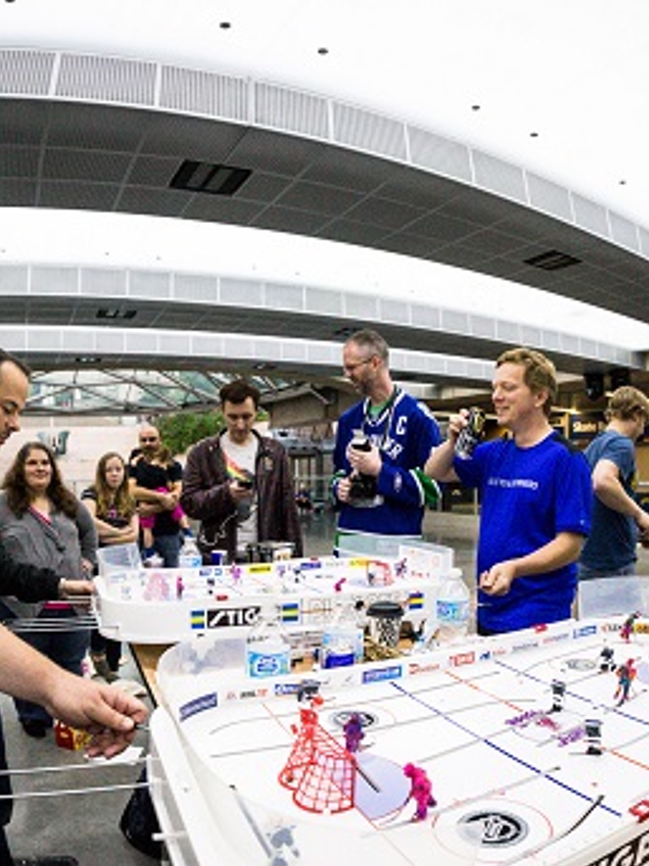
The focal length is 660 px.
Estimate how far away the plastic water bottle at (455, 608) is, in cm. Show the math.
Endpoints: (453, 568), (452, 639)
Real span ≈ 24.5 cm
Span in pixels = √((453 - 452)² + (639 - 568)²) = 71 px
Distance = focal length · real span / span in pixels = 660 · 24.5 / 71 = 227.7 cm
